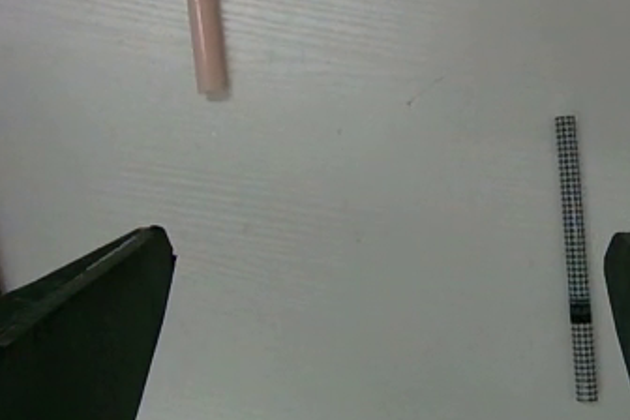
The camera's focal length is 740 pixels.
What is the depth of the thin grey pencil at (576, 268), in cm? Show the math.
Physical size ≈ 12.7 cm
Edges: (565, 117), (587, 401)
Size in pixels = √((587 − 565)² + (401 − 117)²) = 285 px
Distance from the camera = focal length × physical size / size in pixels = 740 × 12.7 / 285 = 33.0 cm
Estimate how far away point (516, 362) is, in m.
0.334
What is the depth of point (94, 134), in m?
0.363
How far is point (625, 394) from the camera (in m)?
0.328
